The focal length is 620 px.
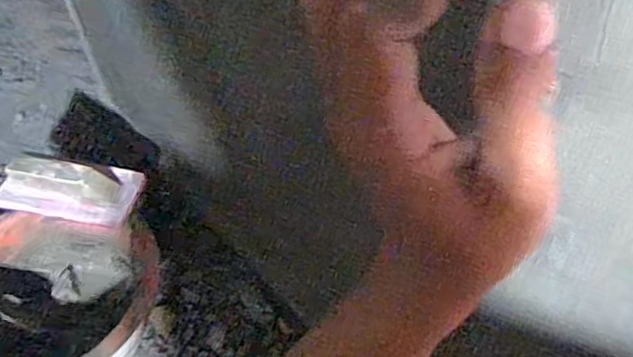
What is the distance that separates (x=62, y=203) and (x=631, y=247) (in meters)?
0.680

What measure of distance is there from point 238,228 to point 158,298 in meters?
0.144

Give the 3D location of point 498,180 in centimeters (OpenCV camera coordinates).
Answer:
(6.0, 0.1, 19.9)

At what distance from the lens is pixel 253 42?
84.7 cm

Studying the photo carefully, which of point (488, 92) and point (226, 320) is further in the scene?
point (226, 320)

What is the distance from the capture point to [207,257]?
2.902 ft

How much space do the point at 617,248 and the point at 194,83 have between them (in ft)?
2.142

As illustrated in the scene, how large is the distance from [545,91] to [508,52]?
0.056 ft

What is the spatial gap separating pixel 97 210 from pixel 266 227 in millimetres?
229

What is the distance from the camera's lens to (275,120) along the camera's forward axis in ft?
2.919

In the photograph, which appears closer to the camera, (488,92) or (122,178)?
(488,92)

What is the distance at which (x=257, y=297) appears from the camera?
2.880 feet

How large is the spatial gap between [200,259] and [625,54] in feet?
2.355

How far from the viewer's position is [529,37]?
0.610 ft

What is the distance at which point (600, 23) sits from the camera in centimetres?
24.9

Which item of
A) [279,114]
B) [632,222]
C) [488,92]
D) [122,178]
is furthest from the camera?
[279,114]

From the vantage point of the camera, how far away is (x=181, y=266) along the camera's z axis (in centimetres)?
87.9

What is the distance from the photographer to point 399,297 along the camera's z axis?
0.875 meters

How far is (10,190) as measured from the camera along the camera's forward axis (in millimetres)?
781

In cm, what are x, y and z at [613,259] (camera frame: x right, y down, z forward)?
(15.9, 4.3, 32.4)

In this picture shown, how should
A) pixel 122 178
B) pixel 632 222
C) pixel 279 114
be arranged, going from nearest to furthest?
pixel 632 222, pixel 122 178, pixel 279 114

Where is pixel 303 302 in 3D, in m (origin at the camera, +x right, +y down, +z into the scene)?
(-0.017, 0.174, 0.879)

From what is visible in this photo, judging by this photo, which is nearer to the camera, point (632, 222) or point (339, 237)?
point (632, 222)
